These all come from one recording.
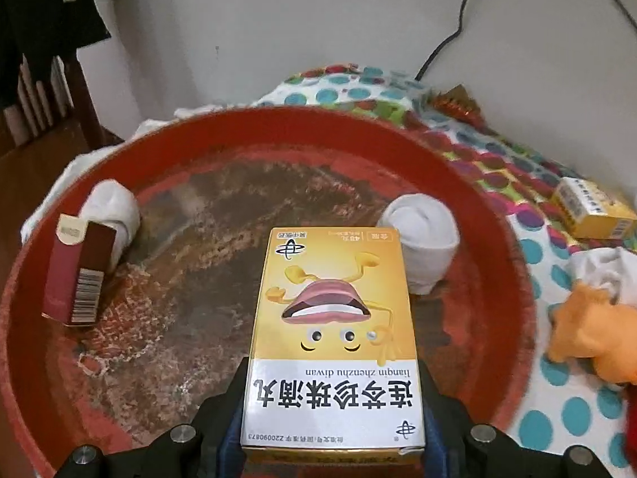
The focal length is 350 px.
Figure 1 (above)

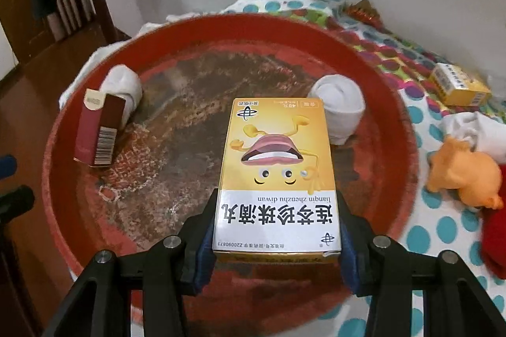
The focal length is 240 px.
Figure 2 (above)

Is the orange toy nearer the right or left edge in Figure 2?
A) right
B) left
A
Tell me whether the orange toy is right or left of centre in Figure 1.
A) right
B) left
A
